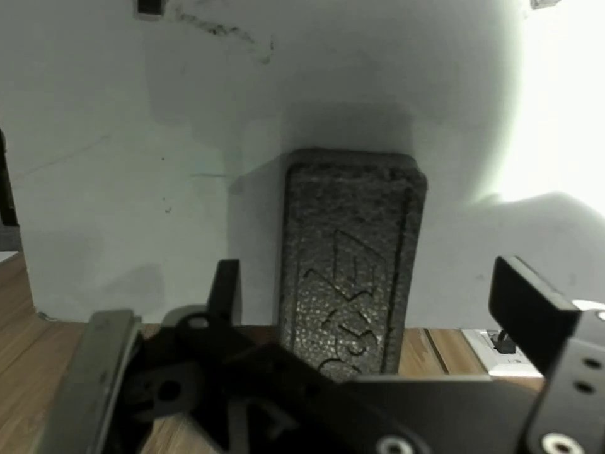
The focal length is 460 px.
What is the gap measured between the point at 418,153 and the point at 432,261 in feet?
0.156

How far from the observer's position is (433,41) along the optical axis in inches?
6.94

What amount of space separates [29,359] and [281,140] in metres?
0.621

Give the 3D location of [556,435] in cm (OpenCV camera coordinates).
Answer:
(4.0, 3.3, 7.4)

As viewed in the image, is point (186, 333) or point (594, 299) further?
point (594, 299)

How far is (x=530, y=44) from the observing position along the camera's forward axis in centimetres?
17.5

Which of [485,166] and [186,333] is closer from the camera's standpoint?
[186,333]

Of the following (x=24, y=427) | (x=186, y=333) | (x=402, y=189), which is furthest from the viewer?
(x=24, y=427)

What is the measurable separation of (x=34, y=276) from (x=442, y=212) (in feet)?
0.612

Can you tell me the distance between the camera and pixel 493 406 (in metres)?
0.091

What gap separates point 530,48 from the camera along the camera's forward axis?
0.176 m

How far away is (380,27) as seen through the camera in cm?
17.5

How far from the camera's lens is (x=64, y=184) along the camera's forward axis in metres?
0.198

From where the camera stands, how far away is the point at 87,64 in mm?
183

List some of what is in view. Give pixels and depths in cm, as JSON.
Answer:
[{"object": "dark eraser", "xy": [353, 265], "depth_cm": 18.6}, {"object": "pale plate", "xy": [121, 207], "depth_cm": 20.0}]

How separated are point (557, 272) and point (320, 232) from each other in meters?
0.105

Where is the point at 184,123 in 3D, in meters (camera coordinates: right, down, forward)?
(-0.049, -0.042, 0.188)

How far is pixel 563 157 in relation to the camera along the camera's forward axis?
187mm
